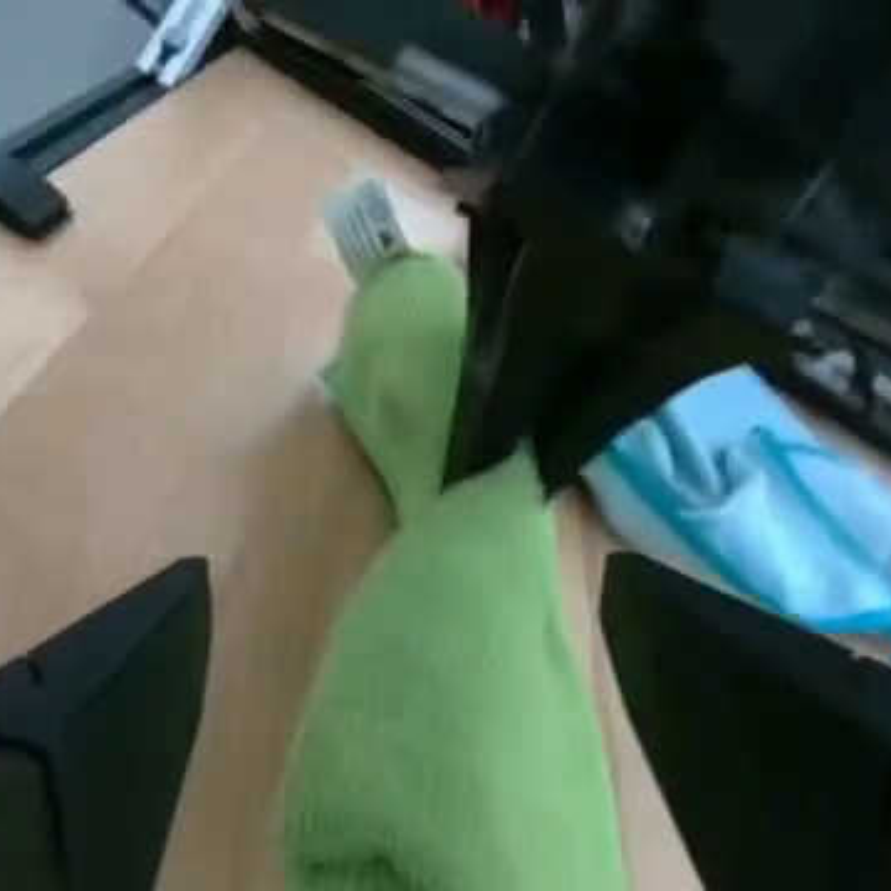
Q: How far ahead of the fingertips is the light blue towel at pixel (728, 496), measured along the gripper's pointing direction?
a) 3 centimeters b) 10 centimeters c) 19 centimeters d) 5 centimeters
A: c)
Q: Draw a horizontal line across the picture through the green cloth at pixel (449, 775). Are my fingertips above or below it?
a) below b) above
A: b)
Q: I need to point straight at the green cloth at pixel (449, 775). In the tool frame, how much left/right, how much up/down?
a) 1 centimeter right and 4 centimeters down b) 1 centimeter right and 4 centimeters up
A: a)
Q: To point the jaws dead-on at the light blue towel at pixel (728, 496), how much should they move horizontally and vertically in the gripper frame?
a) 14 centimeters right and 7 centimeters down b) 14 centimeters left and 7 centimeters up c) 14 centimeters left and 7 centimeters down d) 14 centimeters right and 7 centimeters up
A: a)
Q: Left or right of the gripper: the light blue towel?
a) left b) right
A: b)
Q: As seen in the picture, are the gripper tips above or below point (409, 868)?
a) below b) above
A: b)
